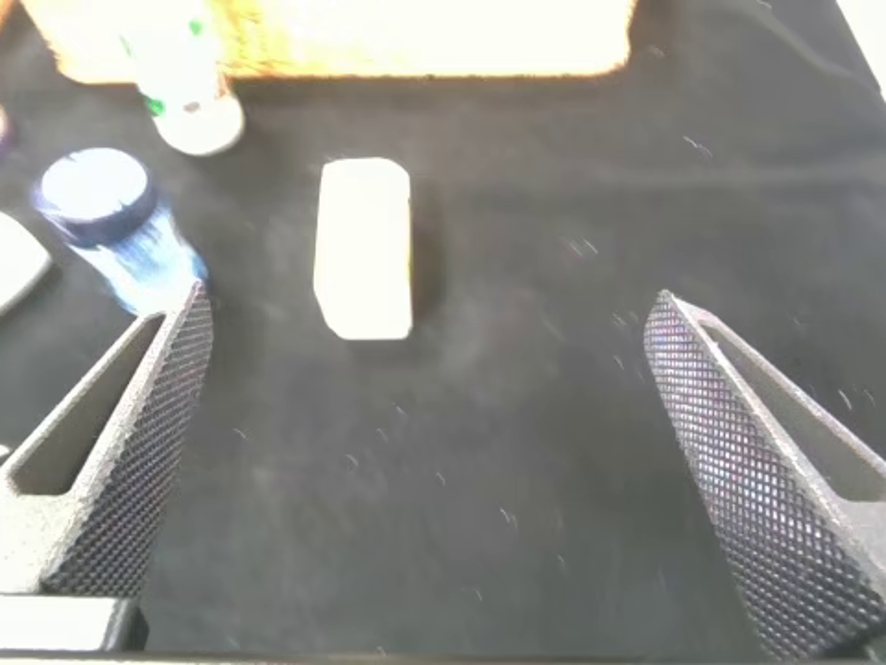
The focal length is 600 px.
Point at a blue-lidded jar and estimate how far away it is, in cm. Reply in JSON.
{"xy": [102, 204], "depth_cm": 26.3}
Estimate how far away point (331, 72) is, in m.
0.402
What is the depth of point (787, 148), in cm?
34.6
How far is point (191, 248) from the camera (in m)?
0.334
